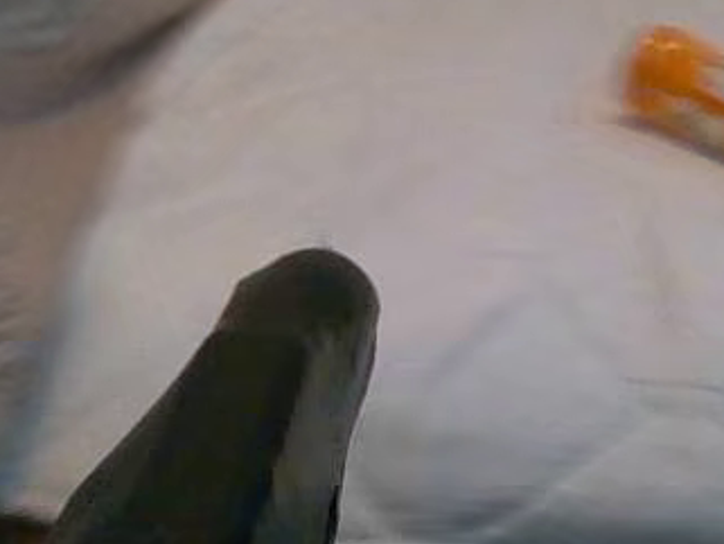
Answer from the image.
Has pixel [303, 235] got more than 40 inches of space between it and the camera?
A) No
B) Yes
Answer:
A
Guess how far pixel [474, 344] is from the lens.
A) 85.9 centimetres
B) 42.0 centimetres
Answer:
B
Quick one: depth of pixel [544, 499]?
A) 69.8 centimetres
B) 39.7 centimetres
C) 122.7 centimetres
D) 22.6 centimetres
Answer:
B
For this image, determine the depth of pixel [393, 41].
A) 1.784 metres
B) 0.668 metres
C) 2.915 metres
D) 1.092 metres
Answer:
B
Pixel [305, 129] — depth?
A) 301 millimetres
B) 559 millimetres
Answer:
B
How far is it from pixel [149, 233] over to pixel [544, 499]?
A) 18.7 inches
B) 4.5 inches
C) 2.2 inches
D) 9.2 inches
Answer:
D
